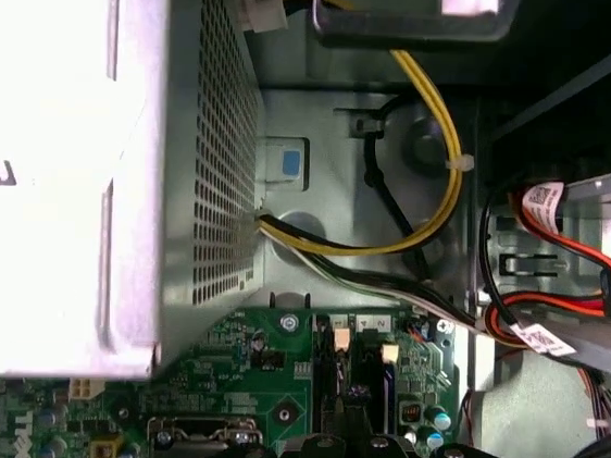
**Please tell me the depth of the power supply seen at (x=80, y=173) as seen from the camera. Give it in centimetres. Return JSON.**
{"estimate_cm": 6.3}

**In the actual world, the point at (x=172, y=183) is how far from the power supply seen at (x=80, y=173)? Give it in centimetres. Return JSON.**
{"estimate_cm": 1.3}

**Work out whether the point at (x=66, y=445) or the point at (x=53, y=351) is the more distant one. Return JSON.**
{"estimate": "point at (x=66, y=445)"}

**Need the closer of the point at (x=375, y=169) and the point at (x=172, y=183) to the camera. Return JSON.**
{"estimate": "point at (x=172, y=183)"}

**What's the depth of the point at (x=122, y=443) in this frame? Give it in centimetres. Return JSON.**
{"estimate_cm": 19.9}

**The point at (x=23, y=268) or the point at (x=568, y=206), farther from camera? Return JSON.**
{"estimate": "point at (x=568, y=206)"}

